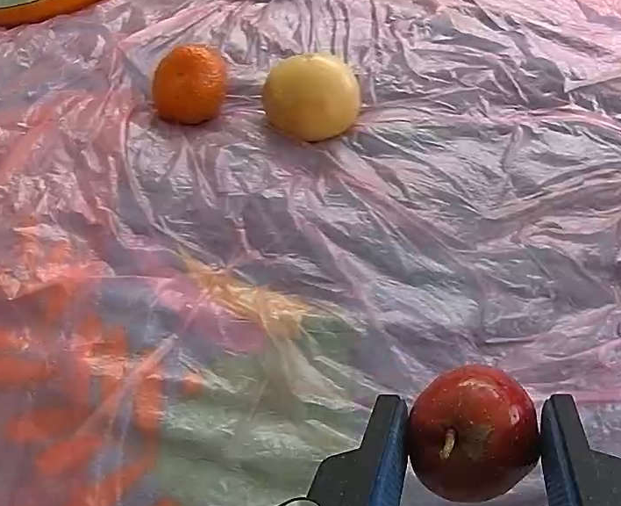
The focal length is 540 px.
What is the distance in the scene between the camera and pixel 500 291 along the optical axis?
0.765 feet

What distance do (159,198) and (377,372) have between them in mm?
132

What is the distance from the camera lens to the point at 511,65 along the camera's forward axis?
32.3 cm

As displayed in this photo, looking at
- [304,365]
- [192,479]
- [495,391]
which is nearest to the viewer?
[495,391]

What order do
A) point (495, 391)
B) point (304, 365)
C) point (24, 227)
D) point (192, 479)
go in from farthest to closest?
point (24, 227) > point (304, 365) > point (192, 479) > point (495, 391)

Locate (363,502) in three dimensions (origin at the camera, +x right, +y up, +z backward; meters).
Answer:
(0.007, -0.039, -0.078)

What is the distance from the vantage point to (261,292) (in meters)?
0.23

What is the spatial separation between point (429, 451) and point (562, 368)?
0.428ft

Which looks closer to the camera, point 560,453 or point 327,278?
point 560,453

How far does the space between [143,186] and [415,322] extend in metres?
0.14

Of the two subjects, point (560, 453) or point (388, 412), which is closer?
point (560, 453)

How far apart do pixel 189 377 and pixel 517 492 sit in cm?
13.1

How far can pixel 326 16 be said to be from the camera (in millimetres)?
358

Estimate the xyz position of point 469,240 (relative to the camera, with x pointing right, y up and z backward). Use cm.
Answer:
(7.6, 0.6, -24.9)

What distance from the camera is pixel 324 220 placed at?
25.0cm

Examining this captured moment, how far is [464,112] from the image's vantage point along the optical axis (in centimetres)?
30.3

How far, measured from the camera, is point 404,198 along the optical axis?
26.4 cm

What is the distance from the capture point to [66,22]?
13.41 inches

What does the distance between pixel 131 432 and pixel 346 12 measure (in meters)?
0.30

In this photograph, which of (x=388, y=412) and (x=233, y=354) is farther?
(x=233, y=354)

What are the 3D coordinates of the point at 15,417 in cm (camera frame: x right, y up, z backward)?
(-12.4, -6.1, -18.8)

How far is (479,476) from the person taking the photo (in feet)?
0.33

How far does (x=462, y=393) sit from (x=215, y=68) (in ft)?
0.78
